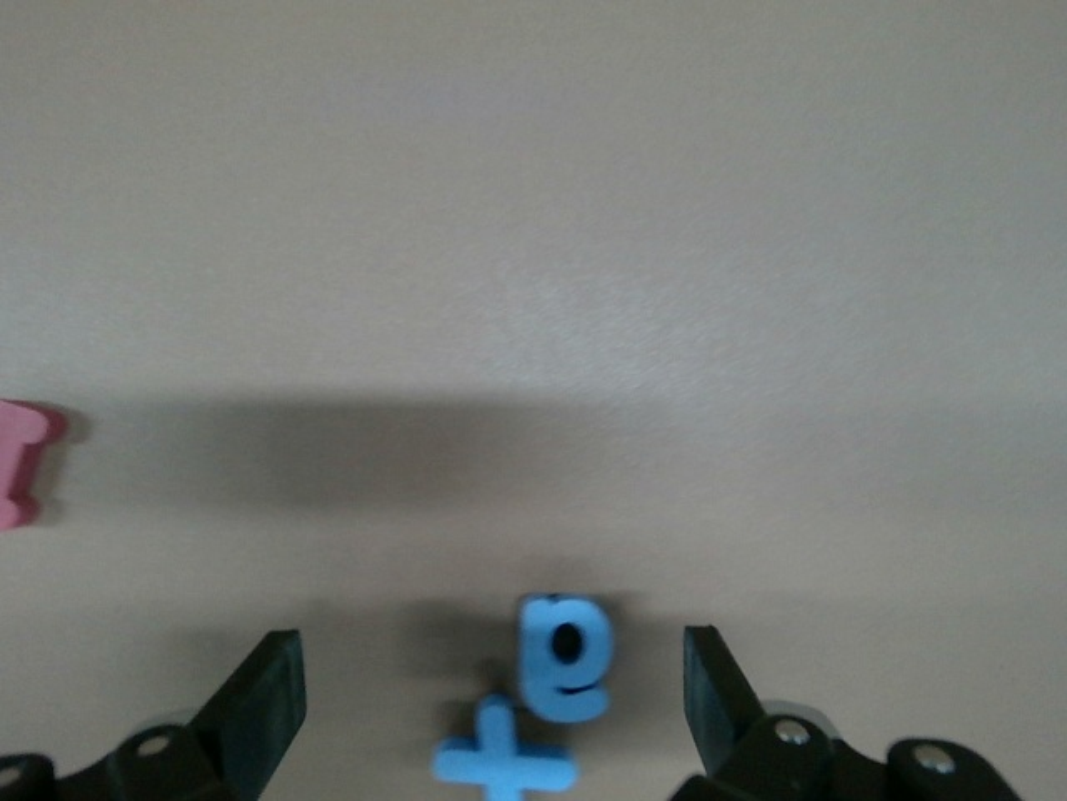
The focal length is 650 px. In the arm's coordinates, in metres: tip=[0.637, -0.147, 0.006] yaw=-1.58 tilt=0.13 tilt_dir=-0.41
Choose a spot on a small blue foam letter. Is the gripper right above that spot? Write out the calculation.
Small blue foam letter: at (564, 633)
Where the gripper would land: (495, 622)
Gap right in the picture ~ 0.019 m
Gap up in the picture ~ -0.003 m
Picture right, in the arm's axes = (cos(yaw), sin(yaw)) = (cos(-1.58), sin(-1.58)) = (-0.009, -1.000)
Picture up, in the arm's axes = (-sin(yaw), cos(yaw)) = (1.000, -0.009)
Move = gap right * picture right + gap up * picture up = 0.019 * (-0.009, -1.000) + (-0.003) * (1.000, -0.009) = (-0.003, -0.019) m
Goal = tip + move = (0.637, -0.147) + (-0.003, -0.019) = (0.634, -0.166) m
Distance to move = sqrt((-0.003)**2 + (-0.019)**2) = 0.019 m
Lined up (within 0.02 m)? 0.019 < 0.02, so yes
